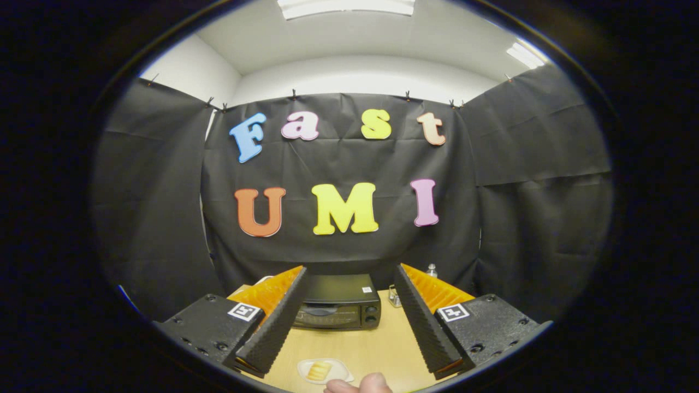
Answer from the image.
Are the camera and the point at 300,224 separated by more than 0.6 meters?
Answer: Yes.
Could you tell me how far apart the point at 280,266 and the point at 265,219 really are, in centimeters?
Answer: 31.1 centimeters.
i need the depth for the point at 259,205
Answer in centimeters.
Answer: 88.5 centimeters.
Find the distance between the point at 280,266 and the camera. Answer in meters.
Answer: 0.846 meters.
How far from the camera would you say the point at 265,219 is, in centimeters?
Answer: 88.0 centimeters.
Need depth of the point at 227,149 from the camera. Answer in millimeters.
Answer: 879 millimeters.
